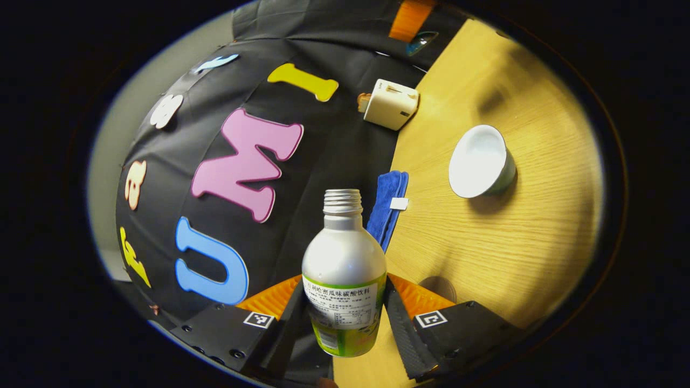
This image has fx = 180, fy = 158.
How far is the spot at (x=455, y=279) from where the picture was taken in millimeters? Reply in plain English.
Answer:
The z-distance from the camera to the spot at (x=455, y=279) is 138 millimeters.
I'd like the distance from the camera to the spot at (x=492, y=172). Use millimeters. Reply in plain English.
Answer:
In camera coordinates, the spot at (x=492, y=172) has a depth of 103 millimeters.
What's the range from the camera to the spot at (x=250, y=158) in millimeters? Reply in plain English.
Answer:
The spot at (x=250, y=158) sits 442 millimeters from the camera.
What's the distance from my viewpoint to the spot at (x=447, y=297) in millimeters? Reply in plain English.
Answer:
In this image, the depth of the spot at (x=447, y=297) is roughly 133 millimeters.
How far is the spot at (x=420, y=216) from where the picture was taken in millimeters? Reply in plain English.
Answer:
The z-distance from the camera to the spot at (x=420, y=216) is 282 millimeters.
Depth estimate for the spot at (x=377, y=230), please. Use millimeters. Reply in plain English.
Answer:
The photo places the spot at (x=377, y=230) at a depth of 391 millimeters.
